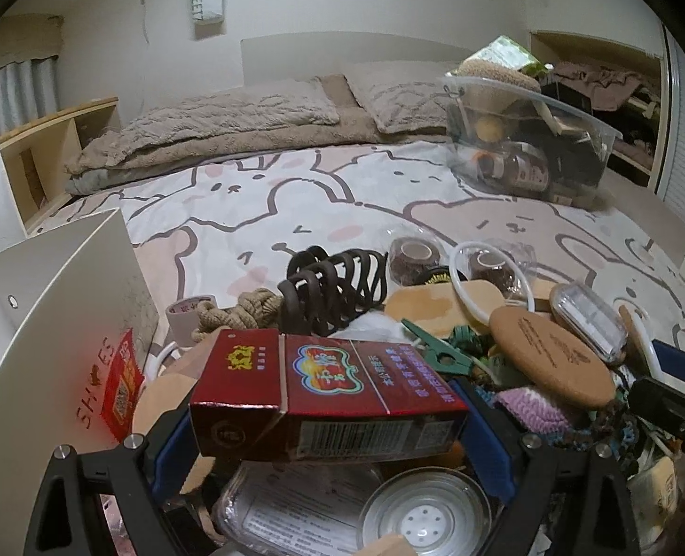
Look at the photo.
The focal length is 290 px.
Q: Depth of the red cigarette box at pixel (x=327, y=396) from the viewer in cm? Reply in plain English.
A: Roughly 8.3cm from the viewpoint.
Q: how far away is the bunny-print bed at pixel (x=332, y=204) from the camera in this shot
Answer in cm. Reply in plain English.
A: I'd say 39.6cm.
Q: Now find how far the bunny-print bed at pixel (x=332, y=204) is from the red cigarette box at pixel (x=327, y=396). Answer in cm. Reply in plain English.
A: I get 34.3cm.
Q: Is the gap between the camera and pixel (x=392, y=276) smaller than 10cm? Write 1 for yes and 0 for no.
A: 0
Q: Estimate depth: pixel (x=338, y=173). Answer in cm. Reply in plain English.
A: Approximately 48.6cm.
